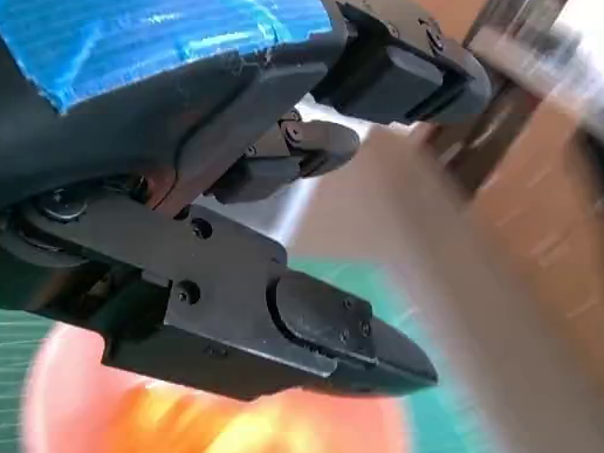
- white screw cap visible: No.
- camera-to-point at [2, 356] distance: 309 millimeters.
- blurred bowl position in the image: [57, 425]
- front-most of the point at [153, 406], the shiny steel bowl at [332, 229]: Can't see any shiny steel bowl.
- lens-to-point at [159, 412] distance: 277 millimeters.
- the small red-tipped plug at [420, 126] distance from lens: Small red-tipped plug not found.
